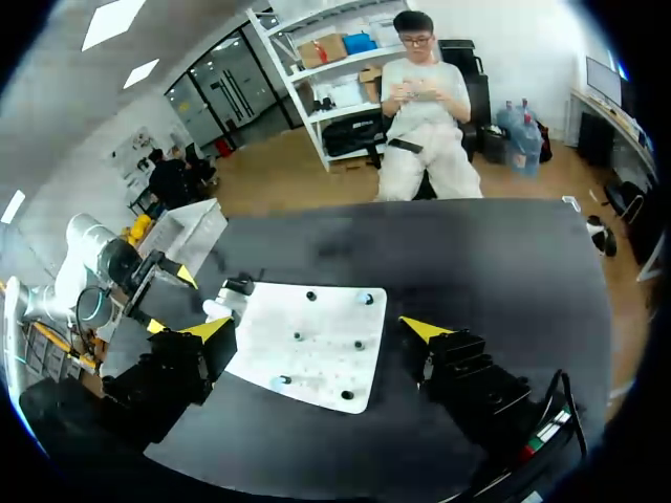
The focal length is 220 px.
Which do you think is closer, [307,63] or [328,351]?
[328,351]

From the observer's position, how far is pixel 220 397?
247 millimetres

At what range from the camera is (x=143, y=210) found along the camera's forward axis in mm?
2649

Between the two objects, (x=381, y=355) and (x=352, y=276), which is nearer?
(x=381, y=355)

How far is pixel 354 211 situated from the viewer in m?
0.41

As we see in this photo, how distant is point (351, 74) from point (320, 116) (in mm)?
457

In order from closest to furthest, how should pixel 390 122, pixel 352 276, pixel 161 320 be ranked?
pixel 352 276 < pixel 161 320 < pixel 390 122

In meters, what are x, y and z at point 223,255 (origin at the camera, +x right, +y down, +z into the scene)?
(-0.229, 0.024, 0.476)

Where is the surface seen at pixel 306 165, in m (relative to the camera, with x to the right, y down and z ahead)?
(-0.185, -0.884, 2.356)

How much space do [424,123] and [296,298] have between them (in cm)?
104.7

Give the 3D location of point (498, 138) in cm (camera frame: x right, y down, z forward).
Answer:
(138.7, -83.9, 119.5)

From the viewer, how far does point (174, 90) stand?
3.08 metres

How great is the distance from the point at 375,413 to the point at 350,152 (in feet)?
6.40

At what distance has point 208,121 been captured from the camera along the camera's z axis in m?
3.71

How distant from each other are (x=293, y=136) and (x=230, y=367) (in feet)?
11.83

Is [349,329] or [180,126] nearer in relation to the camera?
[349,329]

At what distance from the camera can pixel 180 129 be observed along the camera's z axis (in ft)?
12.18

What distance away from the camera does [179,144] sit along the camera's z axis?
3.73 m

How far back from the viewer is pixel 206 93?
3.21 meters

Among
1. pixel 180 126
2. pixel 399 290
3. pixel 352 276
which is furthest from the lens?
pixel 180 126

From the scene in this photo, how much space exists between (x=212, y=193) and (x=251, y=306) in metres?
3.21

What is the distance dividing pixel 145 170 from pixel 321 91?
136.47 inches

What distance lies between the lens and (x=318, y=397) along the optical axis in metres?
0.21
